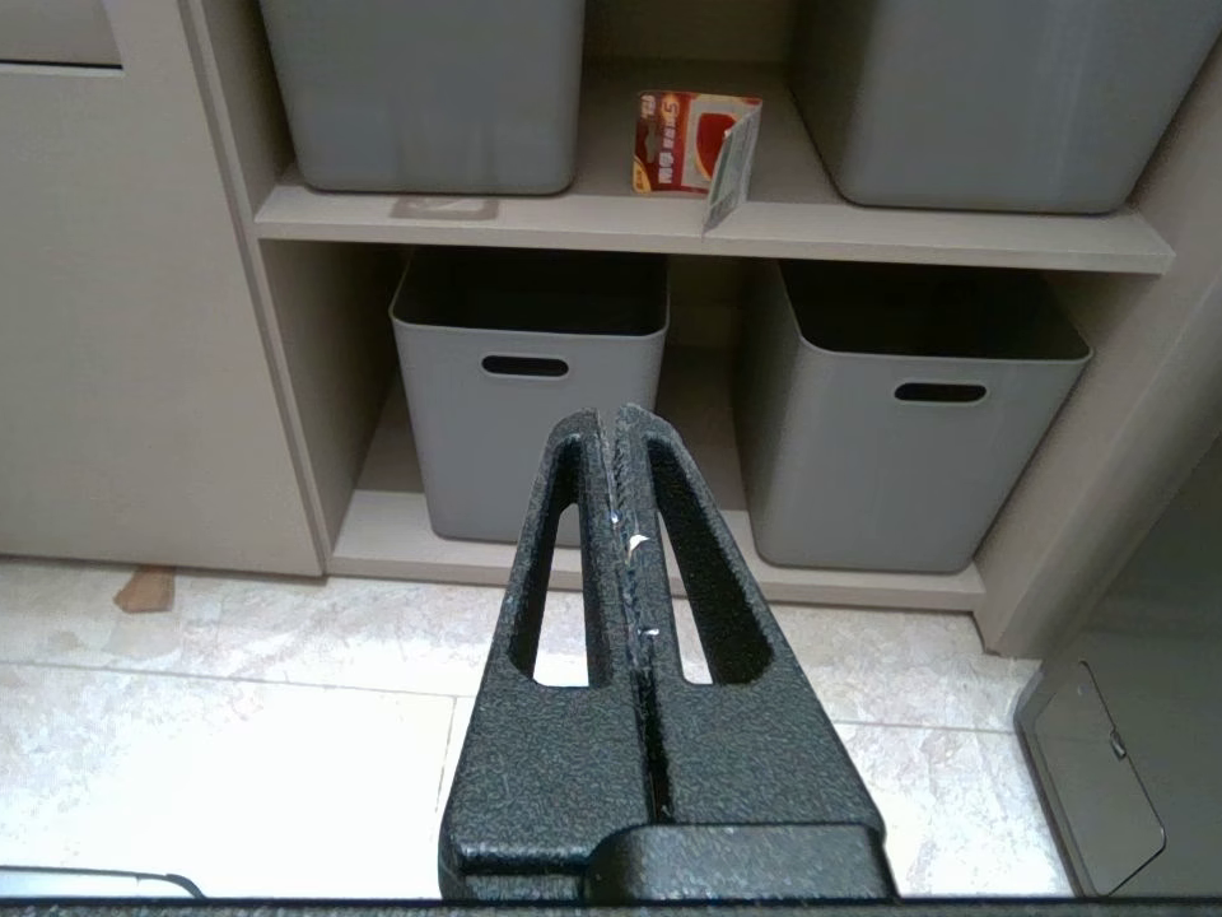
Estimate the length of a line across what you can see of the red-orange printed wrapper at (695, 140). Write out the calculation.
True size ≈ 7.8 cm
Opposite edges: (691, 192), (700, 93)
Size in pixels = sqrt((700 - 691)^2 + (192 - 93)^2) = 99 px
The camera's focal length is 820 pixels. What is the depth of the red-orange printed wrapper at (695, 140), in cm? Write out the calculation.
Depth = focal length * true size / size in pixels = 820 * 7.8 / 99 = 64.6 cm
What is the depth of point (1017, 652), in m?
0.875
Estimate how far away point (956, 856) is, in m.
0.731
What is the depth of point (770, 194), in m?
0.705
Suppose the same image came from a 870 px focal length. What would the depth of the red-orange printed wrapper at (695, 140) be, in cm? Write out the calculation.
Depth = focal length * true size / size in pixels = 870 * 7.8 / 99 = 68.5 cm
